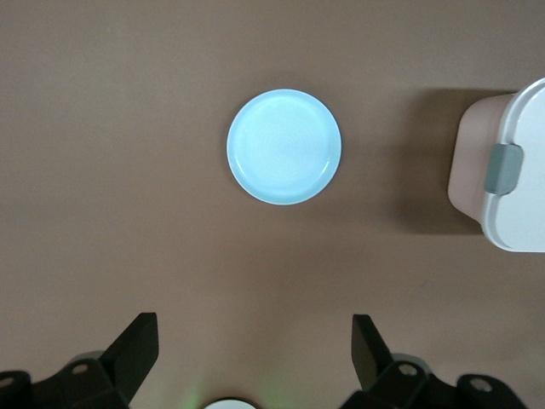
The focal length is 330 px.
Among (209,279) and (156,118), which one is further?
(209,279)

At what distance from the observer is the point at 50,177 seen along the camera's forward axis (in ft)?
1.784

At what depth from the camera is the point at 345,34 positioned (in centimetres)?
51.4

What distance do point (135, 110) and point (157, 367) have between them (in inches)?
19.60

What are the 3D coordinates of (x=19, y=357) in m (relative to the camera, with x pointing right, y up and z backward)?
(-0.494, -0.288, -0.633)

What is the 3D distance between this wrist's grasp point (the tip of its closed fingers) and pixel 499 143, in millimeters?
427

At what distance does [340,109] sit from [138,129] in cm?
33.1

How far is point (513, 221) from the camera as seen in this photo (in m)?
0.454

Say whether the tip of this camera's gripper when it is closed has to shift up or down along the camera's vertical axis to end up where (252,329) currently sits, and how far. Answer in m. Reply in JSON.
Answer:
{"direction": "down", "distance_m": 0.177}

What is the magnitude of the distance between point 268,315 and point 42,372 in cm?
46.1

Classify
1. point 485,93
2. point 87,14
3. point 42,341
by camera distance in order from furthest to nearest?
point 42,341
point 485,93
point 87,14

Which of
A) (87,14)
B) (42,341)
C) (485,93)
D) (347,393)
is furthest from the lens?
(347,393)

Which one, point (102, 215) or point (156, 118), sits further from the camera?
point (102, 215)

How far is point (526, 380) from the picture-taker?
73.6 centimetres

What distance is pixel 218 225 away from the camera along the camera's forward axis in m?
0.587

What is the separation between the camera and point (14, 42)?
0.487 metres

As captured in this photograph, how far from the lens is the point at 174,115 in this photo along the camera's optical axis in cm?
53.0

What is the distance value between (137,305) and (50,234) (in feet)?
0.645

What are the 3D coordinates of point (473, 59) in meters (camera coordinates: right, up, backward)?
(0.326, 0.245, -0.537)

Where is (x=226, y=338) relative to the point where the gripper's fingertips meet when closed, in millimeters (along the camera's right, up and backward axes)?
(-87, -197, -489)

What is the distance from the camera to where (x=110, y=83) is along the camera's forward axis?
1.674ft

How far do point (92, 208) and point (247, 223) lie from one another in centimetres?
26.7

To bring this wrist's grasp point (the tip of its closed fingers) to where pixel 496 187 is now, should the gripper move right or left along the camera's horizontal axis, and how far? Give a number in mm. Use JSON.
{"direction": "right", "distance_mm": 304}

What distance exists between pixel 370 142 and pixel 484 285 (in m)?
0.384

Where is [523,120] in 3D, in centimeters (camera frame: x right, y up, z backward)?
(31.6, 11.1, -41.6)

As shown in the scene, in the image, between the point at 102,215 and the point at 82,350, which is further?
the point at 82,350

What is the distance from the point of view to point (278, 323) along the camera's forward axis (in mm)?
651
